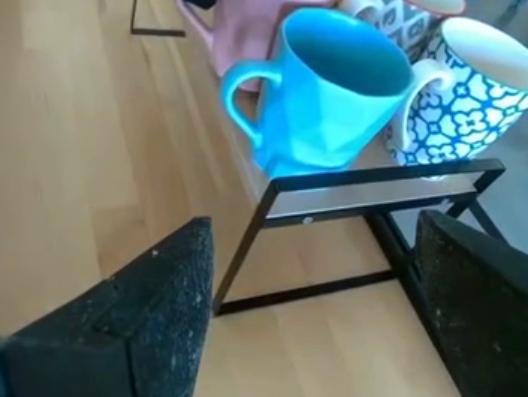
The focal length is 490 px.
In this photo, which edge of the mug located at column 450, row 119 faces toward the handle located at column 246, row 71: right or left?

left

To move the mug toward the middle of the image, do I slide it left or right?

left

